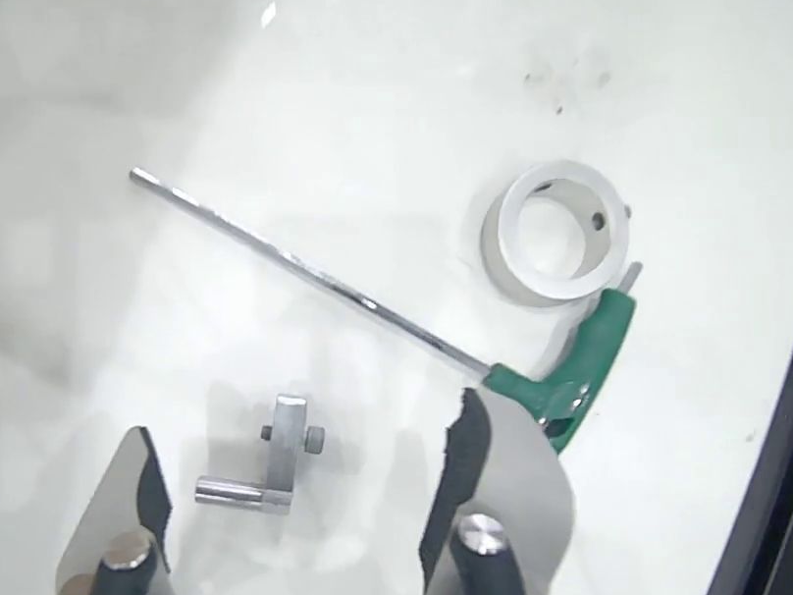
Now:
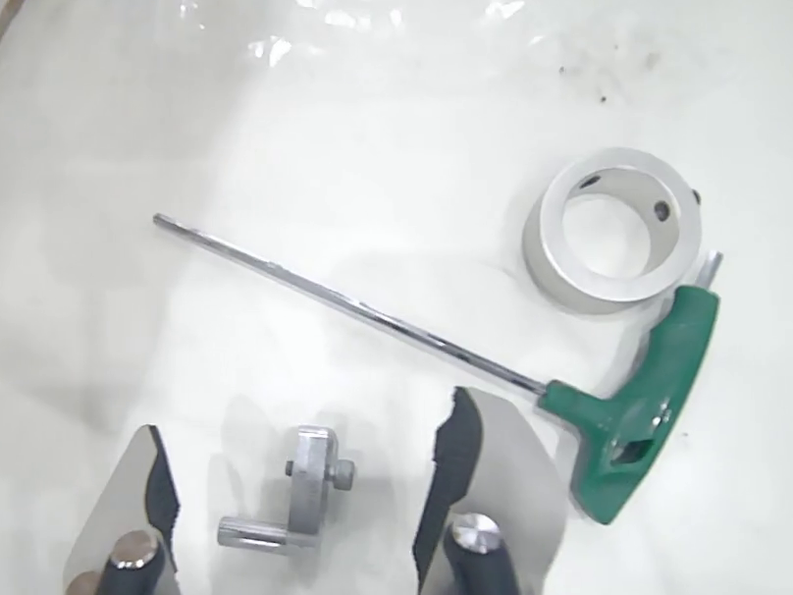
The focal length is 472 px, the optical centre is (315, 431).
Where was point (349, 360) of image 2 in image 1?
[320, 332]
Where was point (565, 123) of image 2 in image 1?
[525, 129]
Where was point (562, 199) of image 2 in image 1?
[519, 202]
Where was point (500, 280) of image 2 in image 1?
[458, 268]
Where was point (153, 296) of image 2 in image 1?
[125, 254]
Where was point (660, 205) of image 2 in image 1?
[597, 216]
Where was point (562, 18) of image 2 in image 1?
[531, 27]
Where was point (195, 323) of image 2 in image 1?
[169, 285]
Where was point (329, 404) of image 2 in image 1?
[297, 369]
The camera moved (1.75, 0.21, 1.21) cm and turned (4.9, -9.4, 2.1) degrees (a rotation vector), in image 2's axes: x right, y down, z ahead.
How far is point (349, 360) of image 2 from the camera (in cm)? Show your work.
In image 1: (320, 332)
Lens distortion: small
Without the rotation = (320, 332) rotated by (-4.9, 9.4, -2.1) degrees = (395, 371)
Disparity in x = 395 - 349 = 46 px
Pixels from centre = 395 - 315 = 80 px
Depth = (focal length * move right - pixels from centre * move ahead) / disparity = (472 * 1.75 - 80 * 1.21) / 46 = (826 - 96.8) / 46 = 729.2 / 46 = 15.9 cm
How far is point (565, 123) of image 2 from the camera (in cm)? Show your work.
In image 1: (525, 129)
Lens distortion: too large to triangulate
Depth ~ 15.5 cm
